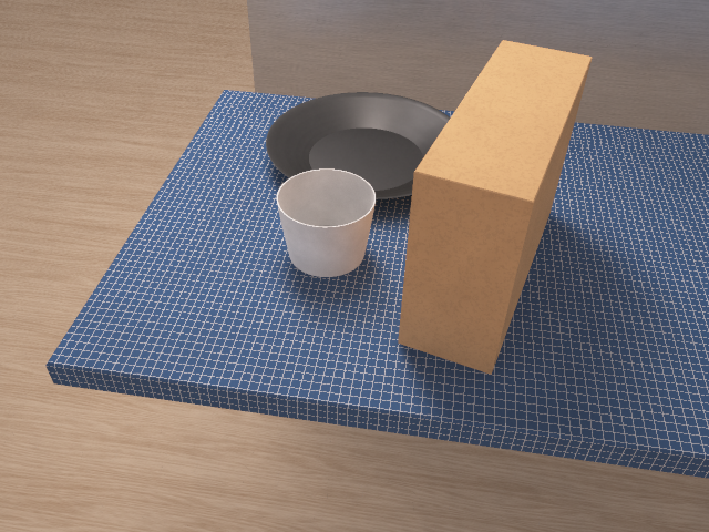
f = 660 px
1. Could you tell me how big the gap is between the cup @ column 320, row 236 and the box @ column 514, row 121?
Approximately 66 mm
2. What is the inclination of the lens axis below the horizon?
Approximately 42°
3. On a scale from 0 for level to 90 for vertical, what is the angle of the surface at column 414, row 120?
Approximately 27°
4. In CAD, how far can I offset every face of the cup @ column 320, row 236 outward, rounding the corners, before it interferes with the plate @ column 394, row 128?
Approximately 18 mm
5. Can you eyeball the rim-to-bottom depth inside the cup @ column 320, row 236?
Approximately 67 mm
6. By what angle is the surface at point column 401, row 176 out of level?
Approximately 1°
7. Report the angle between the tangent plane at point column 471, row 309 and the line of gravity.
Approximately 0°
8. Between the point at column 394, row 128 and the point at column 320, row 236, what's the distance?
Approximately 313 mm
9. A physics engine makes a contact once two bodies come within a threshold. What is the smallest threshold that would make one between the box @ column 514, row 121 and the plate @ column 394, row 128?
Approximately 24 mm
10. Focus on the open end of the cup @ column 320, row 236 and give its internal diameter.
Approximately 95 mm
